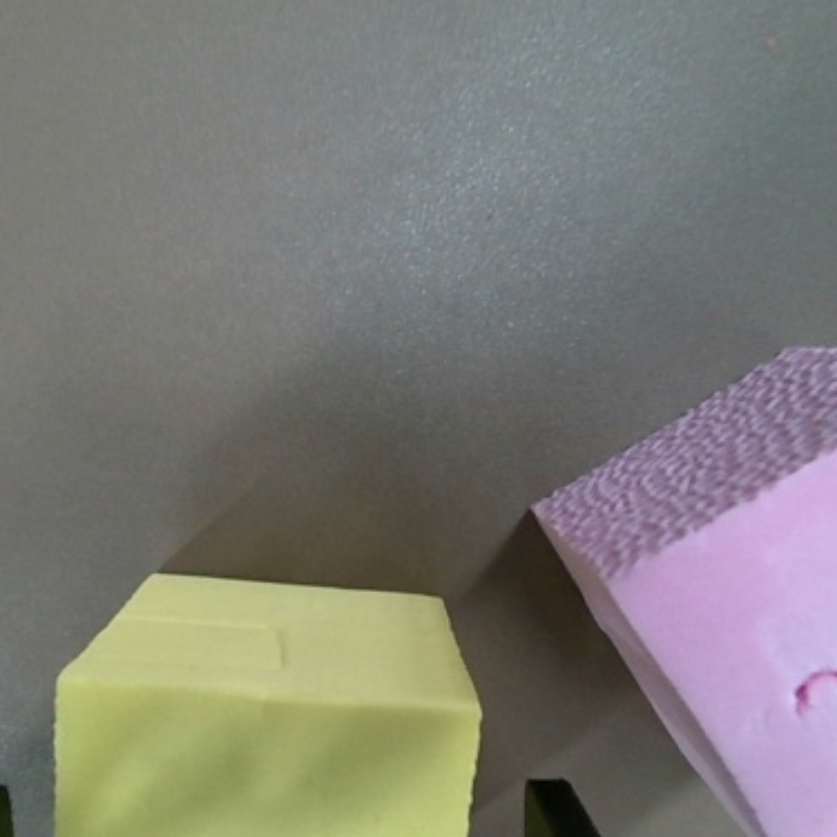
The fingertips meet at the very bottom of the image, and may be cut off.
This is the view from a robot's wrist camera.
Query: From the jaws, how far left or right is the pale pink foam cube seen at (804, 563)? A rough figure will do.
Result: Right 8 cm
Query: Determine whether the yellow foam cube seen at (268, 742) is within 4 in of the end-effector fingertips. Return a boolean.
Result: True
